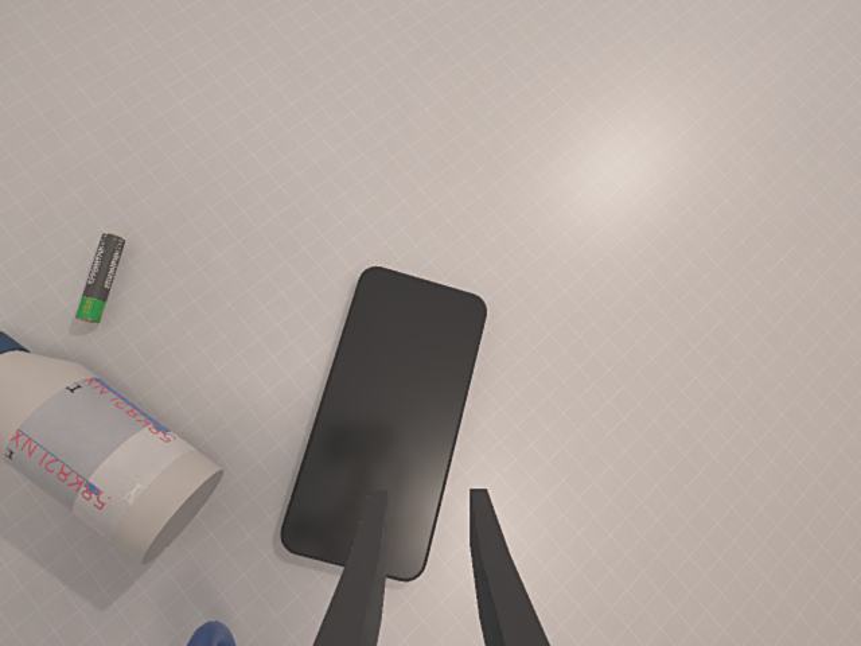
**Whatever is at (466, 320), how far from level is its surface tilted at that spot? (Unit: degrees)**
0

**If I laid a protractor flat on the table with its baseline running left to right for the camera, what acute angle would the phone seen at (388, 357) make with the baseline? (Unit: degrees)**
75

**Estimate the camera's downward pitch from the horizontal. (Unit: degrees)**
76

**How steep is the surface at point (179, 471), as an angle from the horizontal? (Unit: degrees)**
45

